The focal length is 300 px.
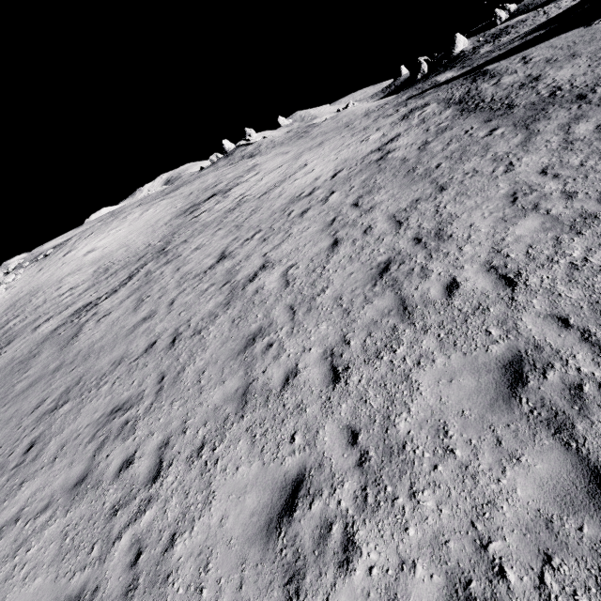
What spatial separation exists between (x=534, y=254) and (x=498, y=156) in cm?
584

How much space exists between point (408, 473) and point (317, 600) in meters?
1.93

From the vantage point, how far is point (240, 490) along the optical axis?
518cm

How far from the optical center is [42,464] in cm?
766

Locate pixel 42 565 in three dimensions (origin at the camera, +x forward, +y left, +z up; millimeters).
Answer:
(5570, 4778, -4918)

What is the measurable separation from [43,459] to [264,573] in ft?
23.4

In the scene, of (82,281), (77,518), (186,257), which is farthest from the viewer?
(82,281)

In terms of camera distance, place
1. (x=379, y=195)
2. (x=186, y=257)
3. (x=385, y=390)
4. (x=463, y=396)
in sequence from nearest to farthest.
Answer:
1. (x=463, y=396)
2. (x=385, y=390)
3. (x=379, y=195)
4. (x=186, y=257)

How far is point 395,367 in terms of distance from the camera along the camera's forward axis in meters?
5.80

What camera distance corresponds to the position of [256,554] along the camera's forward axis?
14.4ft

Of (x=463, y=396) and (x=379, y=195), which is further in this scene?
(x=379, y=195)

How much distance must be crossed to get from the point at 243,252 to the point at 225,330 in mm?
4897

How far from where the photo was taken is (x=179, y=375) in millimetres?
8250

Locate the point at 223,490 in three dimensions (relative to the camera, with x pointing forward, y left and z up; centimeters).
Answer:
(529, 135, -335)

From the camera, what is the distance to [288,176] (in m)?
19.8

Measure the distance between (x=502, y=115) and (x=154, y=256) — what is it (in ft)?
61.0

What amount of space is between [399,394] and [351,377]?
3.29 ft

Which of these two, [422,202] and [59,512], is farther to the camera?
[422,202]

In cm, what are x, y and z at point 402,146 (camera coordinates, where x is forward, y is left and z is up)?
(1531, -519, 787)

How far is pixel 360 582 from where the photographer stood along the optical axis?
12.2 feet

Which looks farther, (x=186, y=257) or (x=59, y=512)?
(x=186, y=257)

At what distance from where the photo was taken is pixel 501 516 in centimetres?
367

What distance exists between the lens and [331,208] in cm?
1276
